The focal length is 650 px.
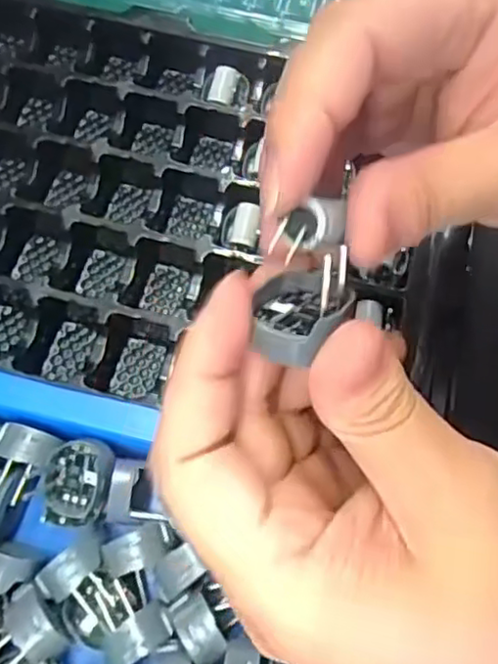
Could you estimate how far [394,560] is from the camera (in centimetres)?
15.9

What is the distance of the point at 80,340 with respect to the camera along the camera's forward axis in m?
0.319

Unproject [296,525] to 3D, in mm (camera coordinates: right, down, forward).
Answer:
(12, 44, 163)

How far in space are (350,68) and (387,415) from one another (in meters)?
0.082

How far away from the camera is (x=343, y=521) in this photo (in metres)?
0.167

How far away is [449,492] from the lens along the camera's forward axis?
0.158 m

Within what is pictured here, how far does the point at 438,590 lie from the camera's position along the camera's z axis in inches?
6.21

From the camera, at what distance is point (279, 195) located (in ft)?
0.488

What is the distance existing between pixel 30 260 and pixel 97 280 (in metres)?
0.035

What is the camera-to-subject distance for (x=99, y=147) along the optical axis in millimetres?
314

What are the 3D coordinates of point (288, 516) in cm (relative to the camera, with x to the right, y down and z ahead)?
(1.0, 4.2, 16.4)

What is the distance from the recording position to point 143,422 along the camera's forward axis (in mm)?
283

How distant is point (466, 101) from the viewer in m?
0.165

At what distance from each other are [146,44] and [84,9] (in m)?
0.037

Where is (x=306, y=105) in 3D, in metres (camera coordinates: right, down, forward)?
(0.013, -0.052, 0.143)
